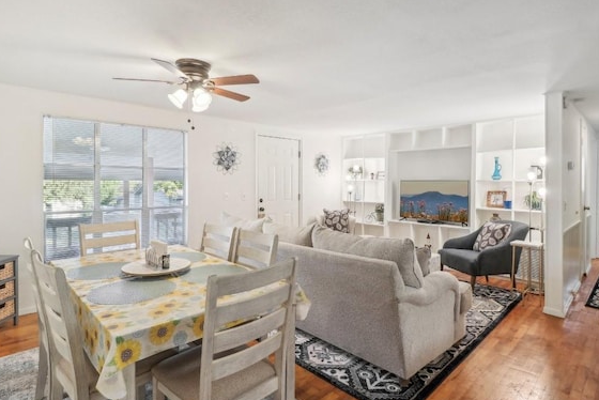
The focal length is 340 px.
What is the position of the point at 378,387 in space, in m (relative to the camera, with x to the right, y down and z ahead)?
(0.50, 1.20, 2.20)

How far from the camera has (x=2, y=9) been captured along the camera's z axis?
1864 mm

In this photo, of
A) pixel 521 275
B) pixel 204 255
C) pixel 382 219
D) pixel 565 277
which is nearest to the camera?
pixel 204 255

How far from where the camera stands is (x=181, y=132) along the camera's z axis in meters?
4.57

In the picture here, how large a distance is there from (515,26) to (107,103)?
156 inches

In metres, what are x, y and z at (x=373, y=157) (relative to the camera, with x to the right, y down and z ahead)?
(1.42, -0.81, 6.56)

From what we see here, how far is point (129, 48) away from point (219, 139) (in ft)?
8.35

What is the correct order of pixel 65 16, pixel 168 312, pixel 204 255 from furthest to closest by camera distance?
pixel 204 255, pixel 65 16, pixel 168 312

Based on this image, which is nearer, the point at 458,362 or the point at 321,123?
the point at 458,362

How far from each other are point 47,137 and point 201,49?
2.29 metres

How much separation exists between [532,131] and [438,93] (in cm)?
210

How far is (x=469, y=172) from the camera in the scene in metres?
5.33

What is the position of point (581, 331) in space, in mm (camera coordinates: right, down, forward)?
(2532, 1177, 3097)

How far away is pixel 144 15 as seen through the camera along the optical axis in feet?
6.36

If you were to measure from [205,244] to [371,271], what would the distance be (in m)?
1.42

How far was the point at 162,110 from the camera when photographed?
14.3ft

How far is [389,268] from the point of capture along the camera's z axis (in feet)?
6.88

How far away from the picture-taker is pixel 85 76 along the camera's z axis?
3.04 meters

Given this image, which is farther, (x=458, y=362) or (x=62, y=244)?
(x=62, y=244)

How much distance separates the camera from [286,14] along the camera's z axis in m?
1.93

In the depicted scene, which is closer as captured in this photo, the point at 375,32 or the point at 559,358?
the point at 375,32

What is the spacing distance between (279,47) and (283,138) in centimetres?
344

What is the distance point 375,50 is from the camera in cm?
246
